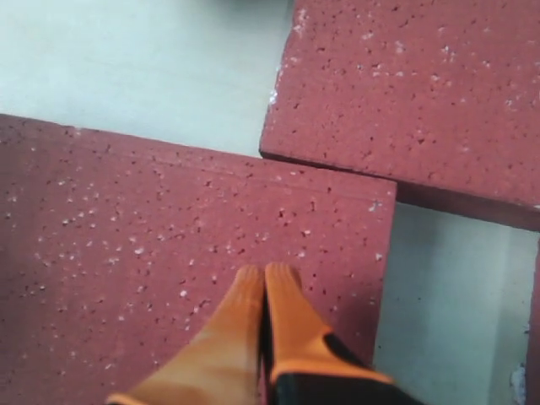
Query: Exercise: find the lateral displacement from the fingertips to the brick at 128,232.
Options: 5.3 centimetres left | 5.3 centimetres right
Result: 5.3 centimetres left
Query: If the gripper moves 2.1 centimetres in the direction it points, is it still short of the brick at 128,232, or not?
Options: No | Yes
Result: Yes
